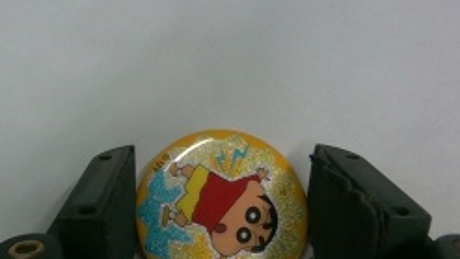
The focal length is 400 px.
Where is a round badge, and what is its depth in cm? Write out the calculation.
Location: (220, 192)
Opposite edges: (138, 216), (306, 216)
Apparent span = 306 - 138 = 168 px
Physical span ≈ 3.8 cm
Depth = focal length · physical span / apparent span = 400 · 3.8 / 168 = 9.0 cm
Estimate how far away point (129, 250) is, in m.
0.086
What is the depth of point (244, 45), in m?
0.124
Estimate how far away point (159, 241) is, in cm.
9.1
